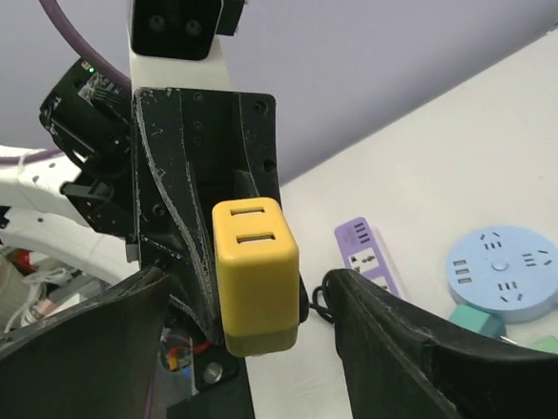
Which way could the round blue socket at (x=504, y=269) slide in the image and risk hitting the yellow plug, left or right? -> Left
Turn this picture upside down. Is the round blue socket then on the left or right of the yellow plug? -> Left
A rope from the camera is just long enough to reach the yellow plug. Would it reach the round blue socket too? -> No
